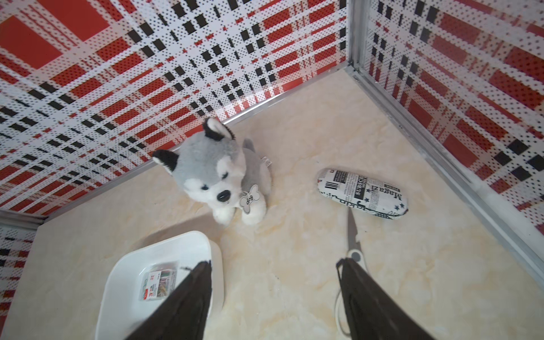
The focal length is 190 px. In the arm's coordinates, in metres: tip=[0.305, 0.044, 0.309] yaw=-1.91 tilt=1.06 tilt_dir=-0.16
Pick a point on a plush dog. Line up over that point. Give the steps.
Plush dog: at (220, 171)
Spot straight below the gripper: (326, 291)
Error right in the image ≈ -0.118 m
Error up in the image ≈ 0.137 m
Image right, in the arm's axes = (cos(yaw), sin(yaw)) = (cos(-1.91), sin(-1.91)) = (-0.333, -0.943)
Image up, in the arm's axes = (-sin(yaw), cos(yaw)) = (0.943, -0.333)
Move = error right × image right + error up × image up = -0.118 × (-0.333, -0.943) + 0.137 × (0.943, -0.333) = (0.168, 0.066) m
New position = tip + move = (0.305, 0.044) + (0.168, 0.066) = (0.473, 0.110) m
Distance to move = √(0.168² + 0.066²) = 0.180 m
Lined up before the move (within 0.02 m)? 0.180 ≥ 0.02, so no
